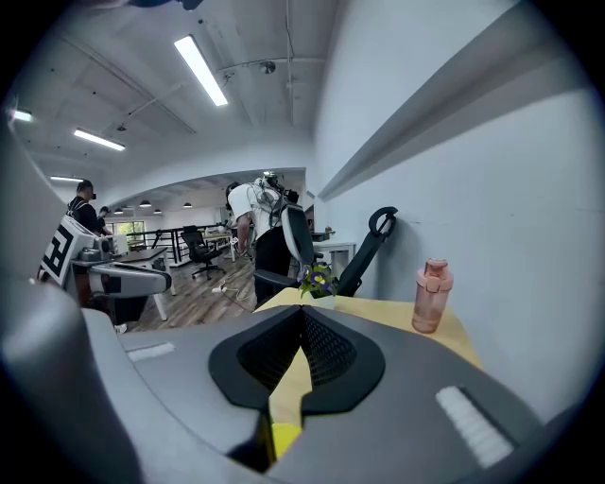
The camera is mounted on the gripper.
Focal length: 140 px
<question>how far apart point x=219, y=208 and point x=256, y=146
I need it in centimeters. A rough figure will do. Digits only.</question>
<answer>275</answer>
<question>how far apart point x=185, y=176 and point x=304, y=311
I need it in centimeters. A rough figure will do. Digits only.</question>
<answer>404</answer>
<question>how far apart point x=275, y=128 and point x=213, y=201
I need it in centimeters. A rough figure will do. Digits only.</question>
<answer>327</answer>
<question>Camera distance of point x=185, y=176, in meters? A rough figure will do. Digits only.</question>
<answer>2.63</answer>
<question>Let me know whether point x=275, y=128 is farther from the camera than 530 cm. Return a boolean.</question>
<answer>False</answer>
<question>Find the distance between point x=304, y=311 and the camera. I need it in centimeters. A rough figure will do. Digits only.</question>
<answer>9</answer>
